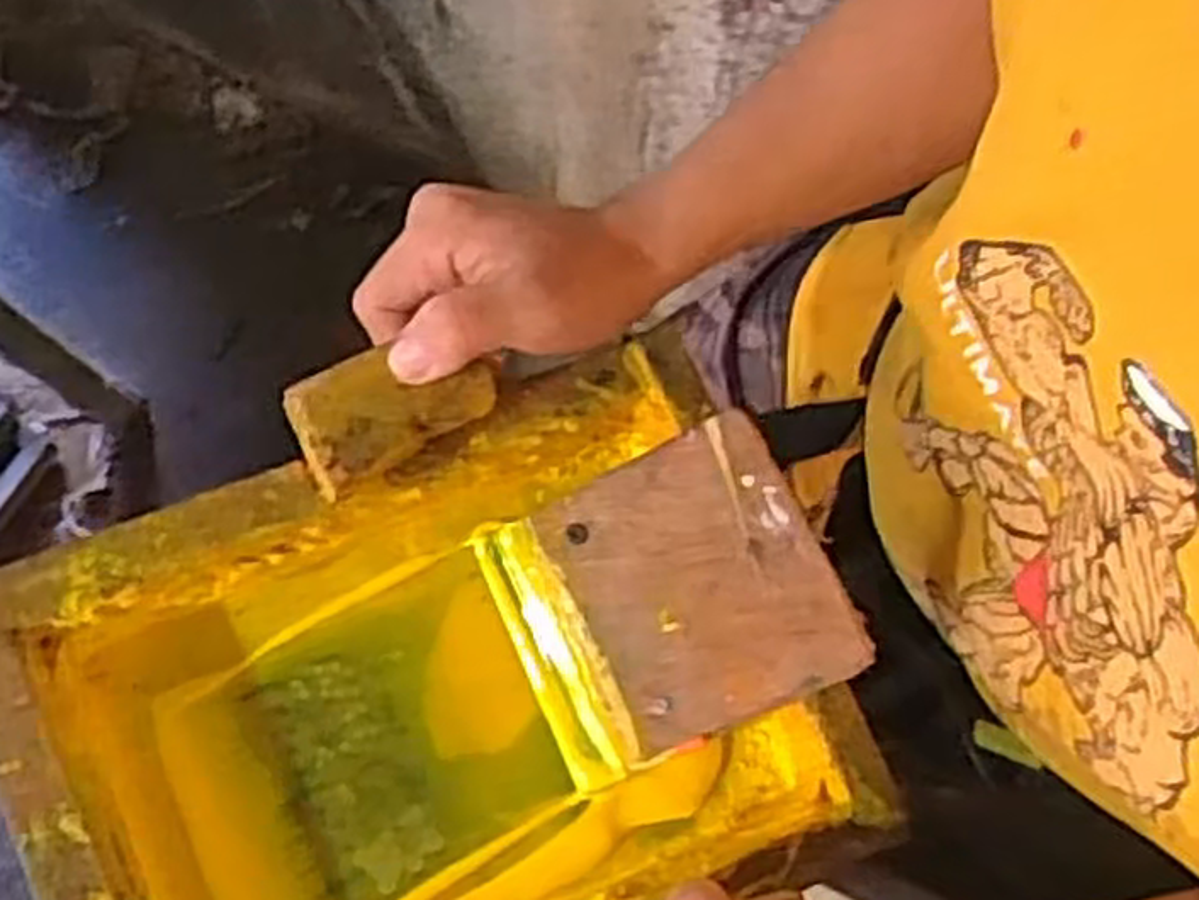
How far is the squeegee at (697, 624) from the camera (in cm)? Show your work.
Edges: (520, 663), (813, 532)
Actual span ≈ 11.5 cm
Span in the image = √((813 − 520)² + (663 − 532)²) = 321 px
Focal length ≈ 1250 px
Depth = focal length × actual span ÷ span in the image = 1250 × 11.5 ÷ 321 = 44.8 cm
